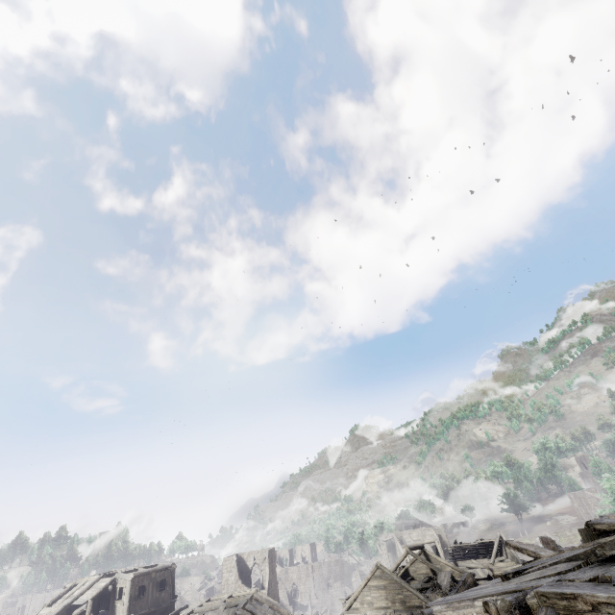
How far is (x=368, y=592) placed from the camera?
27.7 metres

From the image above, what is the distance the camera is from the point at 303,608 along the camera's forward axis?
211ft

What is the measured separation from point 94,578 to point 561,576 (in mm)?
43811

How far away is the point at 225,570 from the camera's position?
1626 inches

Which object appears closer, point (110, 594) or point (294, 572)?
point (110, 594)

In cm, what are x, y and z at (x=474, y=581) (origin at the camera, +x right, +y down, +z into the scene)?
(1855, 3053, 3422)

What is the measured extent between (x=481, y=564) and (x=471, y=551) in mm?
6854

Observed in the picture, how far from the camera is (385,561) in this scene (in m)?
57.5

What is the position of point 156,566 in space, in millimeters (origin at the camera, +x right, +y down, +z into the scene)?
(-16534, 28292, 33594)

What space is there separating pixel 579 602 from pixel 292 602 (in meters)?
90.1

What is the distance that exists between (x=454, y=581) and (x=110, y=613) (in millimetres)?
33694

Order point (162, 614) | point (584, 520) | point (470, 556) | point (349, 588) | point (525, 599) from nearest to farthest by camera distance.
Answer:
point (525, 599) < point (162, 614) < point (470, 556) < point (349, 588) < point (584, 520)

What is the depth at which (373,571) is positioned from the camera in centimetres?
2803

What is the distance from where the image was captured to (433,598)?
25891 mm

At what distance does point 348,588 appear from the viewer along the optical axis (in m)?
61.4

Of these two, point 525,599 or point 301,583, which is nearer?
point 525,599

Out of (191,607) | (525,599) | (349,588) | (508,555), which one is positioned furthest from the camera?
(349,588)

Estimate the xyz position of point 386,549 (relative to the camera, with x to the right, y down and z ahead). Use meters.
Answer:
(14.61, 44.53, 56.66)

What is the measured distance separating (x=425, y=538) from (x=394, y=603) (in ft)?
117

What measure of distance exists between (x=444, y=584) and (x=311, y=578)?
176 feet

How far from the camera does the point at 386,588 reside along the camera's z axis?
88.8 ft

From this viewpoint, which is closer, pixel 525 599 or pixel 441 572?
pixel 525 599

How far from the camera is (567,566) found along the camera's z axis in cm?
413
